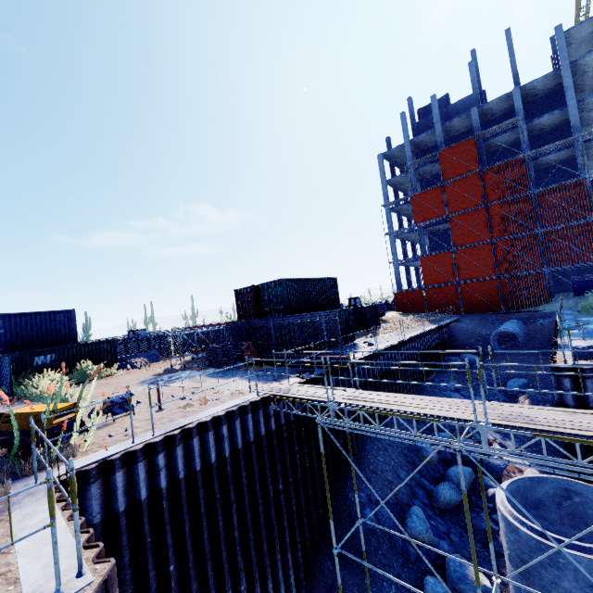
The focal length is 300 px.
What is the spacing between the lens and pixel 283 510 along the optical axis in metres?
10.6

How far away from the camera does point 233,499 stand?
9.25 meters

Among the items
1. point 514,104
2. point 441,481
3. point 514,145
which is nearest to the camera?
point 441,481

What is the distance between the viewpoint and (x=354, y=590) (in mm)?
10570

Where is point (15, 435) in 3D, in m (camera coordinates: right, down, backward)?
(-6.64, 3.27, -7.00)

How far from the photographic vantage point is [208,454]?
29.2 ft

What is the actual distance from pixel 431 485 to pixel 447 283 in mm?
26876

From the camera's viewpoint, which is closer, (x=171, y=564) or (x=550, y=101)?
(x=171, y=564)

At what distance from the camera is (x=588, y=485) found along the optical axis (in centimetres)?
909

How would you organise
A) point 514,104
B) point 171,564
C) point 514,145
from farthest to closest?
point 514,145, point 514,104, point 171,564

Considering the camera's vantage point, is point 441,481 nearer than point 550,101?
Yes

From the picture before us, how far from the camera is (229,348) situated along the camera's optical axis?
1781 centimetres

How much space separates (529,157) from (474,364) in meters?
23.6

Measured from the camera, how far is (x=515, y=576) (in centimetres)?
839

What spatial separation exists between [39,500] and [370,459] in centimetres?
1272

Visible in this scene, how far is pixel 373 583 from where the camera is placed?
34.7 ft

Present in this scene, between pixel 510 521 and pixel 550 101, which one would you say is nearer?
pixel 510 521

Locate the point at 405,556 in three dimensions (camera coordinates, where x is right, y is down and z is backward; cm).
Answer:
(415, 990, -1129)

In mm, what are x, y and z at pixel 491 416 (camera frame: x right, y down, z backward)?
(4368, 2687, -6641)

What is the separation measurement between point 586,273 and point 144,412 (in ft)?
141

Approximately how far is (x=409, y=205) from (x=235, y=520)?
41546mm

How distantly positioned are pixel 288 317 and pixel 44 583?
15444 millimetres

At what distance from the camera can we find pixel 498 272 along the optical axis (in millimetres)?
33844
